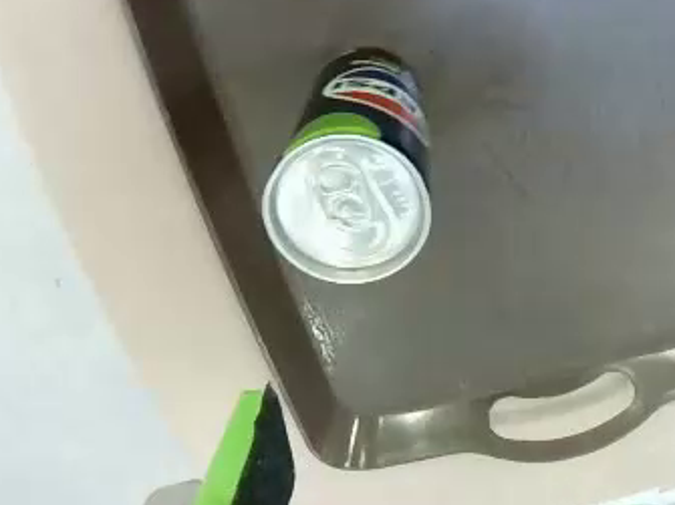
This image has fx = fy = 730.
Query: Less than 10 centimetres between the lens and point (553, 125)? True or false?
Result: false
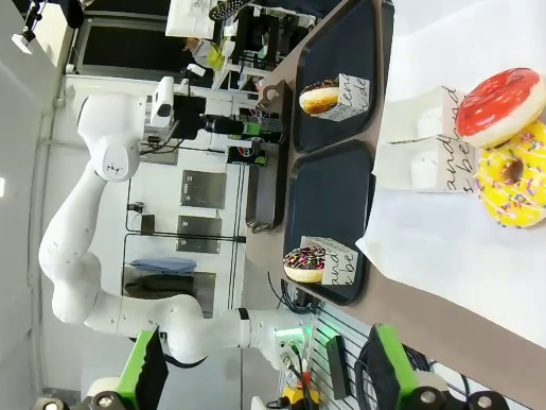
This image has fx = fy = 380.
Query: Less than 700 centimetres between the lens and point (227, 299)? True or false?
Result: true
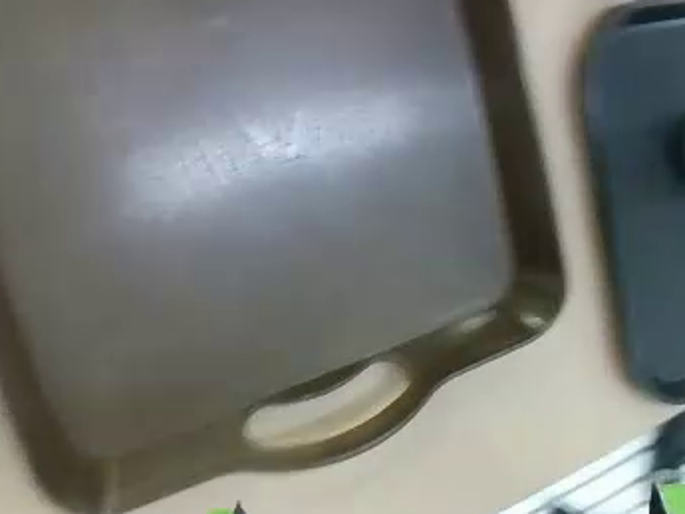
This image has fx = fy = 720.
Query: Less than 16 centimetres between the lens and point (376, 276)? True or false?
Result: false
